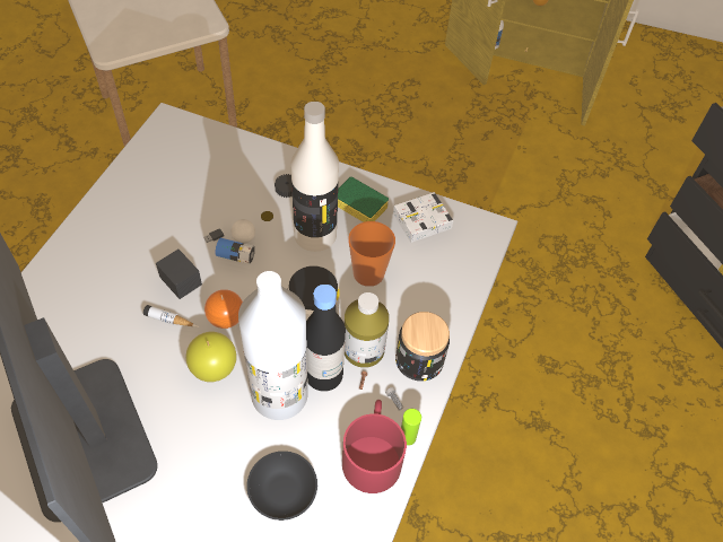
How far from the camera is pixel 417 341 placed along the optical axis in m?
1.15

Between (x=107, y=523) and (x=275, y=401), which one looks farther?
(x=275, y=401)

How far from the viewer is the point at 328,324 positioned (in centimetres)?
106.0

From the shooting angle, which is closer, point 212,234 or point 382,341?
point 382,341

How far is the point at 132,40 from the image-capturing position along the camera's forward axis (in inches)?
93.66

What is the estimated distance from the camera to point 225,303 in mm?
1212

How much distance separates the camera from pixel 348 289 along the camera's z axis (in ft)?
4.29

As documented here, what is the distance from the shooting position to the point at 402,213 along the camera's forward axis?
1375 mm

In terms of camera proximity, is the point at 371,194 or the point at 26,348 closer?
the point at 26,348

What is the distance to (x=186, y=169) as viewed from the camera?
4.746 feet

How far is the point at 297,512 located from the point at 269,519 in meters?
0.04

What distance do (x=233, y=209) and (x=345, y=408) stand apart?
17.31 inches

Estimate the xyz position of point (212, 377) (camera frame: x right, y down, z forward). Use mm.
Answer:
(-225, 161, 1156)

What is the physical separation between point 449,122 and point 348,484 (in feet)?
6.53

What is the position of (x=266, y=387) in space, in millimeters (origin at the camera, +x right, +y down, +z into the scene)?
(-134, 165, 1079)

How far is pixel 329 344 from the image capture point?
3.549 ft

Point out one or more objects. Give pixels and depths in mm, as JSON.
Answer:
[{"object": "bottle", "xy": [314, 184], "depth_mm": 1205}, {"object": "block", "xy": [179, 273], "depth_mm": 1259}, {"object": "cup", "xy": [371, 245], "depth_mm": 1310}, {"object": "marker", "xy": [166, 316], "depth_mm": 1240}]

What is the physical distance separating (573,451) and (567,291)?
0.53 m
